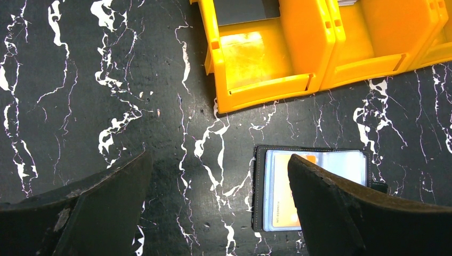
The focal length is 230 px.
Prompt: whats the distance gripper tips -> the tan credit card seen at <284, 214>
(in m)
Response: Around 0.168 meters, I'd say.

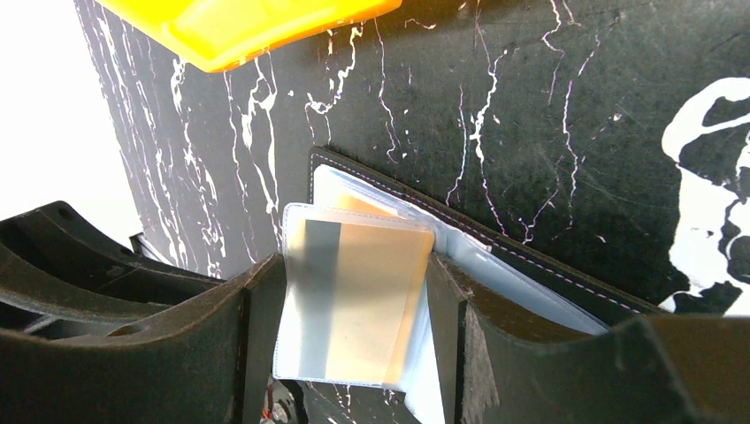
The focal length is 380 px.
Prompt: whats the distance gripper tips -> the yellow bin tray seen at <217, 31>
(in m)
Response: Around 0.107 meters, I'd say.

